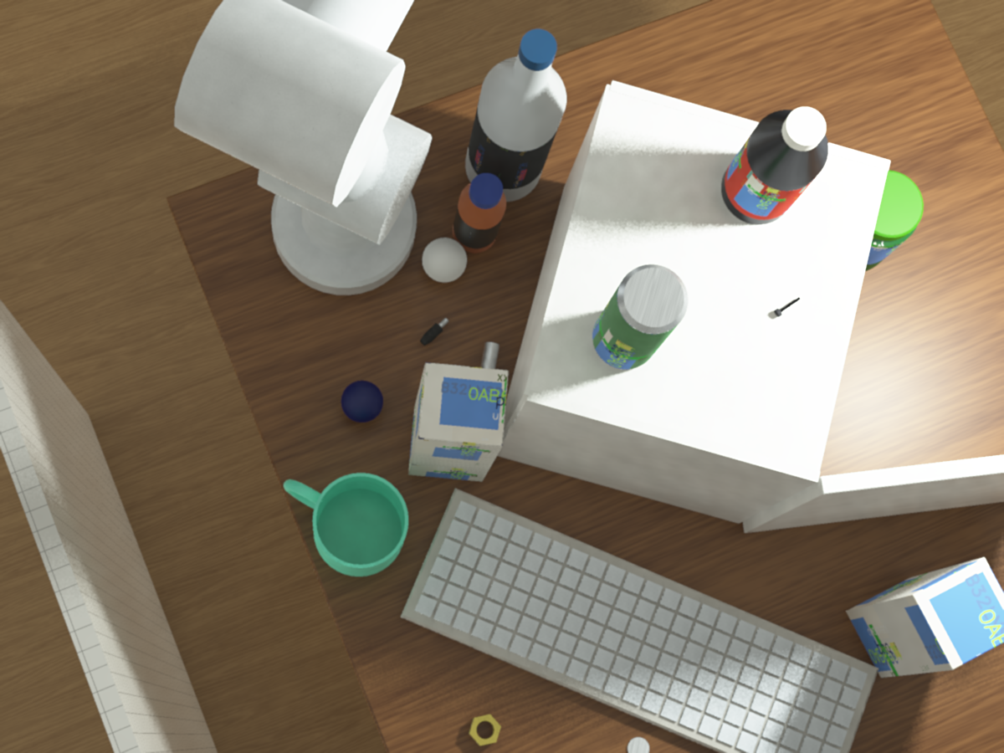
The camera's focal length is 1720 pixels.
> Please tell me the depth of the box at pixel (932, 620) as seen from the camera. Round it.
1.5 m.
> Give me the depth of the keyboard at pixel (633, 637). Round it.
1.6 m.
> How far into the scene is pixel (861, 678), counting from the camera? Round it.
1.6 m.
> Distance of the mug at pixel (356, 522) from the lens? Round it.
1.6 m.
> Judging from the image, how far is the mug at pixel (356, 522) from the box at pixel (932, 620)? Round it.
0.5 m.
> how far away is the bottle at pixel (518, 117) from the camera in this shot
Round it.
1.5 m.
> How much distance separates the camera from pixel (721, 509)? Round it.
1.6 m.
> Please tell me the depth of pixel (299, 396) as seen from the camera. Round it.
1.6 m.
